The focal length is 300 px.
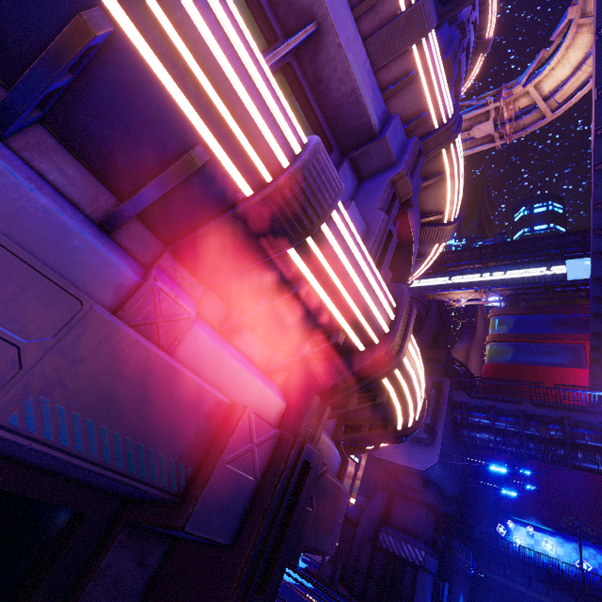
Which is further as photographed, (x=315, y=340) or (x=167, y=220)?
(x=315, y=340)

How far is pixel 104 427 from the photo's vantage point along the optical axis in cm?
155

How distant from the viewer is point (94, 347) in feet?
5.03

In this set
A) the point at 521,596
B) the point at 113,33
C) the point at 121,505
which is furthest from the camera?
the point at 521,596

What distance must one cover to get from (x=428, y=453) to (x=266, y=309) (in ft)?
65.4

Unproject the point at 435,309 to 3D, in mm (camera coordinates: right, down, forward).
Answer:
(15037, 995, 33531)

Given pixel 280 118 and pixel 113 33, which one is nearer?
pixel 113 33

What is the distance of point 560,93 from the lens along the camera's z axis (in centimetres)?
1566

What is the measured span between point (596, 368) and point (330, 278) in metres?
28.7

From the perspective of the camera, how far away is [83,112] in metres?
1.72

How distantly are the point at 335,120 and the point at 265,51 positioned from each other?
49.0 inches

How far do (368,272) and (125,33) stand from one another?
6.94 feet

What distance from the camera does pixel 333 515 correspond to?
3.14 meters

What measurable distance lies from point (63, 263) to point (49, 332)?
482 mm

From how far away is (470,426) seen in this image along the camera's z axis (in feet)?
66.4

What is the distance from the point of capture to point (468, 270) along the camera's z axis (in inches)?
2062

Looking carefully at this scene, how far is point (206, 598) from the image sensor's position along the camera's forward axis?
1.79 meters

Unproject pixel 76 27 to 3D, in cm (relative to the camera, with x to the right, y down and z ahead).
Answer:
(-101, -123, 135)

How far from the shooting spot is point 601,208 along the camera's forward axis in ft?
44.5

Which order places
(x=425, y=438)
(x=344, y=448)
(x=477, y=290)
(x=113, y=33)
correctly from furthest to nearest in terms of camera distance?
1. (x=477, y=290)
2. (x=425, y=438)
3. (x=344, y=448)
4. (x=113, y=33)

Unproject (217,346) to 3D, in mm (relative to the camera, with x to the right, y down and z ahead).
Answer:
(-668, 366, 2414)

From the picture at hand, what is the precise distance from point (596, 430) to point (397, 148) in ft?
66.4

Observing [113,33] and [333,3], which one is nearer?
[113,33]
